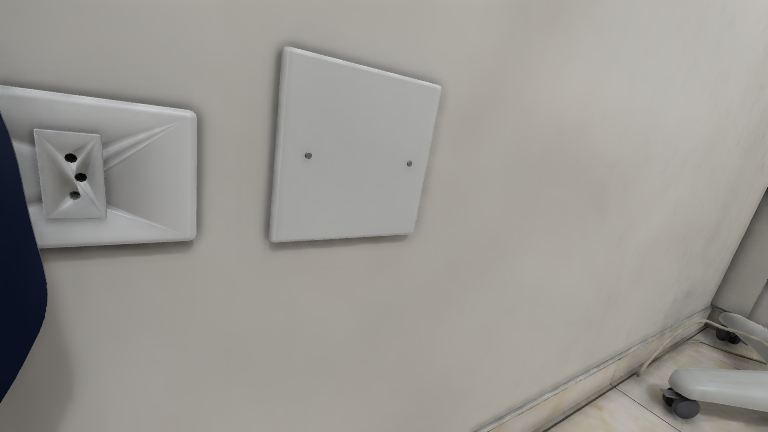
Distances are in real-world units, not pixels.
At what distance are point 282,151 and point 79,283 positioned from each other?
13.6 centimetres

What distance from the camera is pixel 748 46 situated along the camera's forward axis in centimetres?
59.6

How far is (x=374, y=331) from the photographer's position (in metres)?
0.329

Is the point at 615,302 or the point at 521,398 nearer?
the point at 521,398

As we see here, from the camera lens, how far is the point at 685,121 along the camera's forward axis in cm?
55.7

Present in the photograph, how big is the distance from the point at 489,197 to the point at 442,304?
127 mm

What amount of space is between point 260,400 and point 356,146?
22.5 centimetres

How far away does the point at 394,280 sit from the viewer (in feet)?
1.054

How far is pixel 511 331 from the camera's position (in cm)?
47.5

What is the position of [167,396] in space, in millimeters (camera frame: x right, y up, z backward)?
(-154, -128, -240)

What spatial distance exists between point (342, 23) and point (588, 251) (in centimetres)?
49.2

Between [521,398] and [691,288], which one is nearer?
[521,398]

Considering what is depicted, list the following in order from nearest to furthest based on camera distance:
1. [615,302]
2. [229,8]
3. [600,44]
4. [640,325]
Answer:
[229,8] → [600,44] → [615,302] → [640,325]

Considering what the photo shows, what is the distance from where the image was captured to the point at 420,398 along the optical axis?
40.9 cm

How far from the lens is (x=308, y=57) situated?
20.9 centimetres

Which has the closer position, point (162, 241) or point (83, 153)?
point (83, 153)

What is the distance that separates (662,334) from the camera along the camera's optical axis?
90.8 cm

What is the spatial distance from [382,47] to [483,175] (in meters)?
0.163

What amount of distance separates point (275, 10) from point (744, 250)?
1.513 metres

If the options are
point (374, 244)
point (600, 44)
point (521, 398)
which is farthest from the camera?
point (521, 398)

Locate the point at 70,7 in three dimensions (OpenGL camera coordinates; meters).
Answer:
(-0.144, 0.096, -0.155)

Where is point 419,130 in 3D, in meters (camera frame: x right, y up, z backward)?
(0.028, 0.069, -0.271)

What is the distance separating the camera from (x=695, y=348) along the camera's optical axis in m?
1.005
